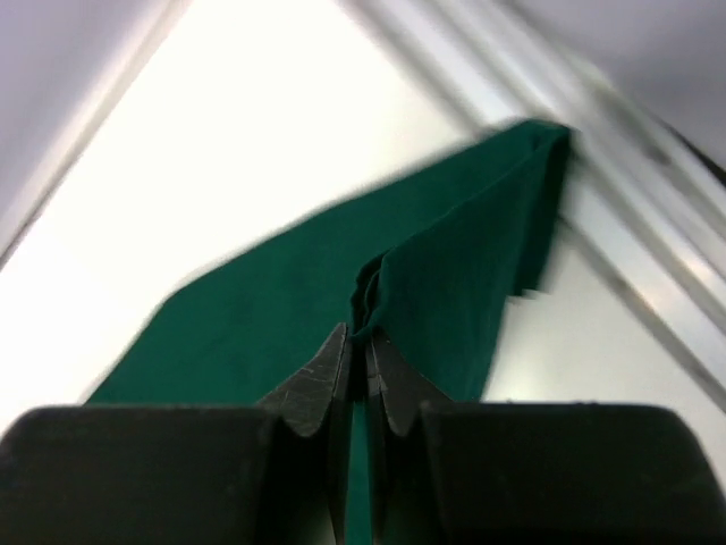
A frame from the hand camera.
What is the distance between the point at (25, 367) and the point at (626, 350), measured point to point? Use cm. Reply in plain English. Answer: That's roughly 49 centimetres.
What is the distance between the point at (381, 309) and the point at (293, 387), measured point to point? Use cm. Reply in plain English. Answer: That's roughly 6 centimetres.
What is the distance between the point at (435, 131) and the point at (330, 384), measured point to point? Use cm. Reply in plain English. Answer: That's roughly 22 centimetres.
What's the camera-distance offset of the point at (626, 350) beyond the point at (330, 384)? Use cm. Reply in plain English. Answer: Depth difference is 17 centimetres.
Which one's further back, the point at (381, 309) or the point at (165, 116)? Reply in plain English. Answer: The farther one is the point at (165, 116).
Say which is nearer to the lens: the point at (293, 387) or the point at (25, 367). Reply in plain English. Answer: The point at (293, 387), I think.
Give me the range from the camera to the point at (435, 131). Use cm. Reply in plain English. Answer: About 28 centimetres.
